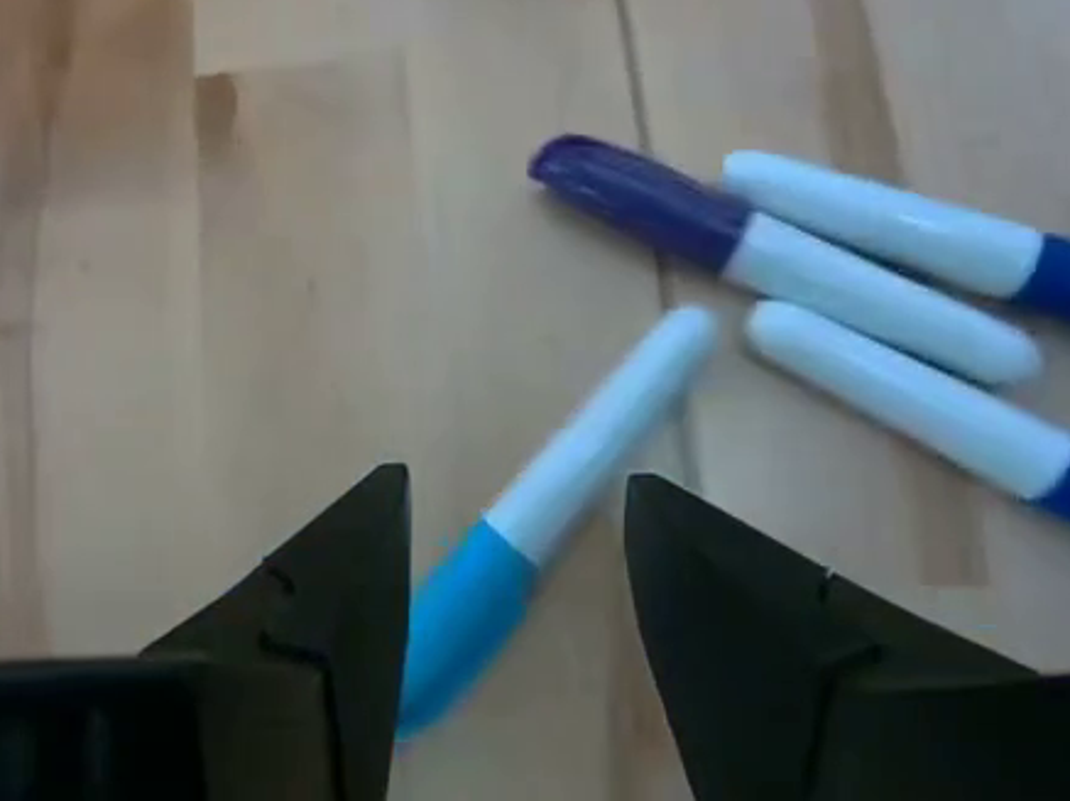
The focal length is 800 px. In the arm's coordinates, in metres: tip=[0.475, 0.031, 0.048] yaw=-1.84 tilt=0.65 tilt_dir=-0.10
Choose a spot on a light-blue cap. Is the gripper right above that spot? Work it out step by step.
Light-blue cap: at (468, 616)
Where the gripper would land: (534, 522)
Offset right in the picture: about -0.011 m
Offset up in the picture: about -0.014 m
Picture right, in the arm's axes = (cos(yaw), sin(yaw)) = (cos(-1.84), sin(-1.84)) = (-0.266, -0.964)
Picture up, in the arm's axes = (-sin(yaw), cos(yaw)) = (0.964, -0.266)
Move = offset right * picture right + offset up * picture up = -0.011 * (-0.266, -0.964) + (-0.014) * (0.964, -0.266) = (-0.011, 0.014) m
Goal = tip + move = (0.475, 0.031) + (-0.011, 0.014) = (0.464, 0.045) m
Length of the move = sqrt((-0.011)^2 + 0.014^2) = 0.018 m
Lined up (within 0.02 m)? 0.018 < 0.02, so yes
